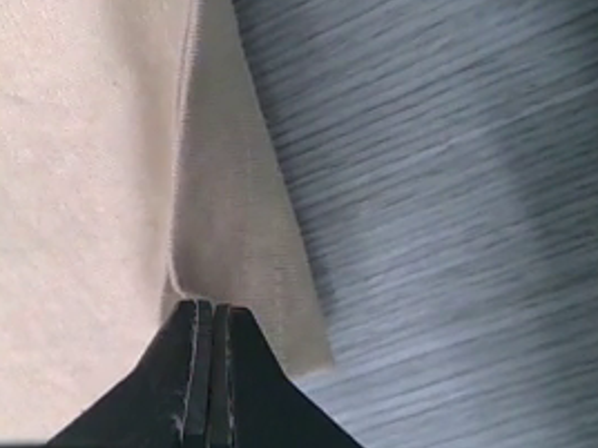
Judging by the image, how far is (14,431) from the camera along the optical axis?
209 mm

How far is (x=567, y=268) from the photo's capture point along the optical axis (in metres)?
0.18

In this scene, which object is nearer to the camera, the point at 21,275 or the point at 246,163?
the point at 246,163

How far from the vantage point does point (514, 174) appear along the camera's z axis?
172mm

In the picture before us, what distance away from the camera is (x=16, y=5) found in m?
0.17

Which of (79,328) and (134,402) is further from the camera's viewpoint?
(79,328)

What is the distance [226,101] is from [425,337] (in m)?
0.07

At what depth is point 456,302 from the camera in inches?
7.20

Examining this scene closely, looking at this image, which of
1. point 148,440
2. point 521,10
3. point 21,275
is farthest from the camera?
point 21,275

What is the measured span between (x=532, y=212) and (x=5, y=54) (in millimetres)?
109

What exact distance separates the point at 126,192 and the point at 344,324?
54 mm

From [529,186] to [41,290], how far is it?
10.6 centimetres

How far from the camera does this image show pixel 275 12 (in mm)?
166

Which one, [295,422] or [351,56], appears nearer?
[295,422]

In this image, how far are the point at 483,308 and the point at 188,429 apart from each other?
0.11 metres

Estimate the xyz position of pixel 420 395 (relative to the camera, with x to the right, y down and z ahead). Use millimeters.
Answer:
(26, 37, 192)

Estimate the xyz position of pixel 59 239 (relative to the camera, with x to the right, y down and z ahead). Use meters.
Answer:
(-0.052, 0.003, 0.186)

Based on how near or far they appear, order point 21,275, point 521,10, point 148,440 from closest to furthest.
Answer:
point 148,440, point 521,10, point 21,275

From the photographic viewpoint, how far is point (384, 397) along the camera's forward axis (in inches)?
7.59

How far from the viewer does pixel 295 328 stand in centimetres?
18.5

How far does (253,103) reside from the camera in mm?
166

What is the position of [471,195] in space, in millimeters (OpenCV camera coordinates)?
(34, -6, 174)
